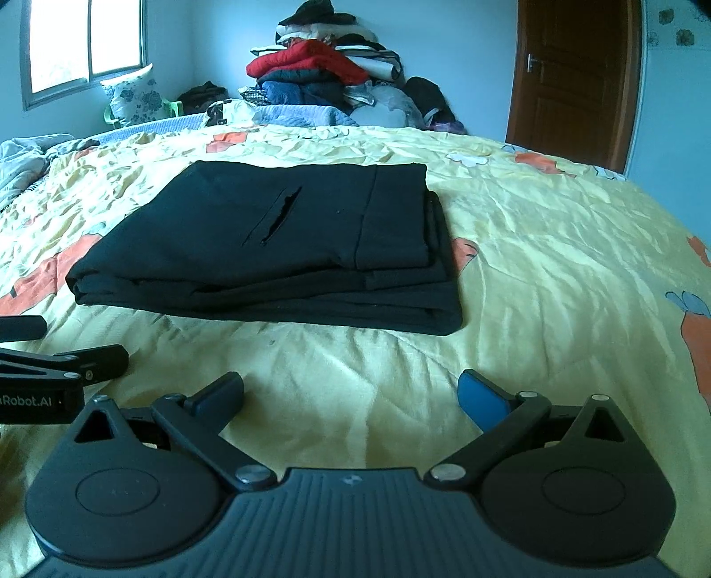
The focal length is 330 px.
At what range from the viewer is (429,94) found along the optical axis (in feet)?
6.210

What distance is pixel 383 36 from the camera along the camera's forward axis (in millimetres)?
1806

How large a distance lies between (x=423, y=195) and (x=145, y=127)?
4.325 ft

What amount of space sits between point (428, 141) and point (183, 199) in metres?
0.424

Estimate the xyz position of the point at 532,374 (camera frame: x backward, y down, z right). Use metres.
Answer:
(-0.148, 0.038, 0.090)

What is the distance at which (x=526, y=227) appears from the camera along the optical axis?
0.272m

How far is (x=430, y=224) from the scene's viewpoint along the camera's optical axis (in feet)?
0.746

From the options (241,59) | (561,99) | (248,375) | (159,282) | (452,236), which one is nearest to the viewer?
(248,375)

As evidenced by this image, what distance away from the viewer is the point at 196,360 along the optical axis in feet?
0.518

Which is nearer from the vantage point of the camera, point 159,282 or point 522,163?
point 159,282

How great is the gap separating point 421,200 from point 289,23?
83.96 inches

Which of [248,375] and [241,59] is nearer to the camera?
[248,375]

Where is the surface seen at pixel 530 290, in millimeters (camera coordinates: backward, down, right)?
(-199, -6, 118)

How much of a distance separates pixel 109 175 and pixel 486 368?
58.6 centimetres

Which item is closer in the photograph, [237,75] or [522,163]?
[522,163]

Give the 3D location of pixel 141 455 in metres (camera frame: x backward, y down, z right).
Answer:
(-0.053, 0.033, -0.045)

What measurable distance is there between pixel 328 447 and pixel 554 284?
0.602ft

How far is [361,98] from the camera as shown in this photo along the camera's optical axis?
5.511 feet

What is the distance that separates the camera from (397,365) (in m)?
0.158

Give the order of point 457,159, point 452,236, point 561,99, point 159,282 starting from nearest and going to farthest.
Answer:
point 159,282 → point 452,236 → point 457,159 → point 561,99

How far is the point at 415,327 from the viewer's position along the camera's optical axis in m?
0.173

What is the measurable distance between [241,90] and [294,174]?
1.773 m

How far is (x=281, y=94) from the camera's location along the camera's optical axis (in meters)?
1.495
